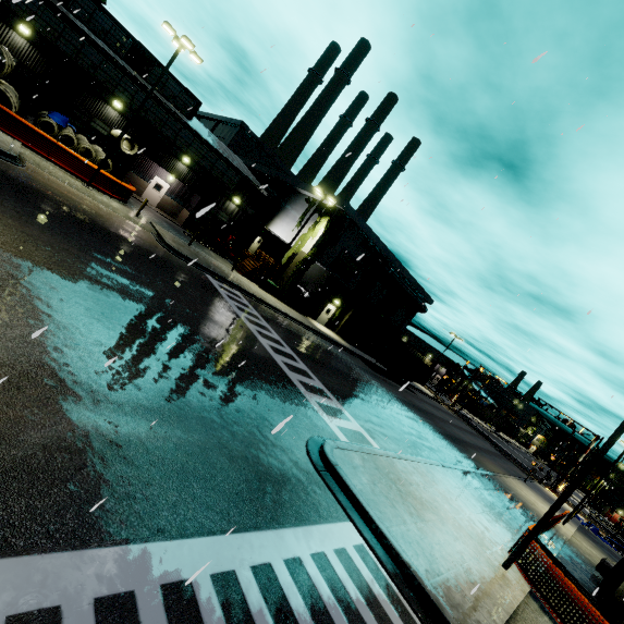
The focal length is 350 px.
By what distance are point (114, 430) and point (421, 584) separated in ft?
21.1

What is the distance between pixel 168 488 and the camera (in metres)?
5.26

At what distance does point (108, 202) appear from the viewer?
2108 cm

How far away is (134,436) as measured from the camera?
5758 millimetres

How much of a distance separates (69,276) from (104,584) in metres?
8.05

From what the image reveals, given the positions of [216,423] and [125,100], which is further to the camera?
[125,100]

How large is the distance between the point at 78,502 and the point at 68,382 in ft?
7.68

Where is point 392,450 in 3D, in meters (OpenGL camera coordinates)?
(3.40, -5.84, -14.60)

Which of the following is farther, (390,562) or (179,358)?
(179,358)

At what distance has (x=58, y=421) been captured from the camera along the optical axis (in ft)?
16.6

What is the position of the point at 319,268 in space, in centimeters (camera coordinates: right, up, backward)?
(82, 452, -3634)

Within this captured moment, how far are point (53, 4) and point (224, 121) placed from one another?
3423 centimetres

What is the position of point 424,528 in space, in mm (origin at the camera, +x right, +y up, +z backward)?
(2967, -5728, -9122)

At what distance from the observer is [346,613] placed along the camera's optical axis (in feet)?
17.5

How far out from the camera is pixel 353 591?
5.83 metres

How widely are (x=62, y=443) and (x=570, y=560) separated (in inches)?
926

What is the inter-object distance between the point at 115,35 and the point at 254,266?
20513 millimetres

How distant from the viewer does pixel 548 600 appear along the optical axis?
998cm

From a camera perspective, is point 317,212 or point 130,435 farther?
point 317,212

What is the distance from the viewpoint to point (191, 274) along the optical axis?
1893cm

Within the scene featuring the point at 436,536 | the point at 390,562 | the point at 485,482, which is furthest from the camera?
the point at 485,482

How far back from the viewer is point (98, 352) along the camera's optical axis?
7.18 metres

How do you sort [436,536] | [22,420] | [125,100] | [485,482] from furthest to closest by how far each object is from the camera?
[125,100], [485,482], [436,536], [22,420]
